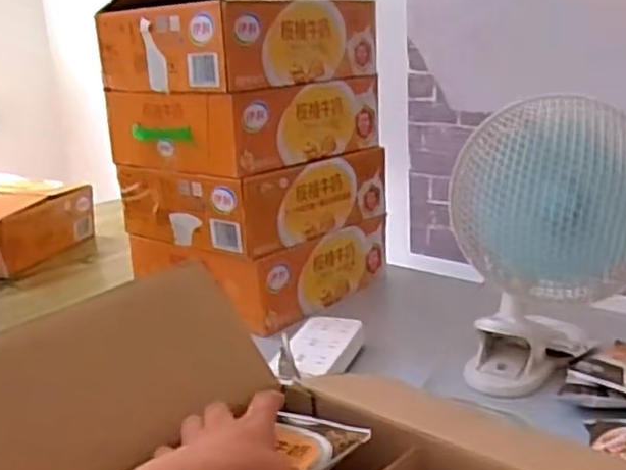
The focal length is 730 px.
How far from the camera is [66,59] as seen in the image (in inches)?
80.83

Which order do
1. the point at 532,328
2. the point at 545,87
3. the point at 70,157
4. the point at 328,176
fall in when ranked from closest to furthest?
the point at 532,328 → the point at 328,176 → the point at 545,87 → the point at 70,157

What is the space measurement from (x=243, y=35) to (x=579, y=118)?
15.57 inches

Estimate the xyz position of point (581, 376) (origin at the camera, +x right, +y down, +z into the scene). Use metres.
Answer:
(0.271, 0.143, 0.742)

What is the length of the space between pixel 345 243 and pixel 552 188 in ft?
1.244

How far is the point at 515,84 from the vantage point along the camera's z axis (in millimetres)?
1243

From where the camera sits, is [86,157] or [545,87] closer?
[545,87]

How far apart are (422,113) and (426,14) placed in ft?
0.586

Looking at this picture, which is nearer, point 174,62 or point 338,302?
point 174,62

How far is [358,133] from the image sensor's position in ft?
3.562

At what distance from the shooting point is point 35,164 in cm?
202.0

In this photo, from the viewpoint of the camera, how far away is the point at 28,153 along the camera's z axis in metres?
2.000

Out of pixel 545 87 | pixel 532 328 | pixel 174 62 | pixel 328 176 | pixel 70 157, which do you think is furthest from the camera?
pixel 70 157

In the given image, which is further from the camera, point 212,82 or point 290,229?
point 290,229

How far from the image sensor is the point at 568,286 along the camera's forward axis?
802 millimetres

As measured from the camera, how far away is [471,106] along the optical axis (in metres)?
1.308

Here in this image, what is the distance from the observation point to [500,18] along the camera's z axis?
123.7cm

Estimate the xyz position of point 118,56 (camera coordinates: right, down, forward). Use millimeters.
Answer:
(-263, -241, 985)

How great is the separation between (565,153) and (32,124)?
162.6 centimetres

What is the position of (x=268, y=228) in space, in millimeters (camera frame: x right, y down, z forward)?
(-58, -8, 957)

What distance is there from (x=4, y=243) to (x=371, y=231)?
2.061 feet

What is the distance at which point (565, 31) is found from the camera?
1.168 metres

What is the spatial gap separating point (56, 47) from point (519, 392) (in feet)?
5.582
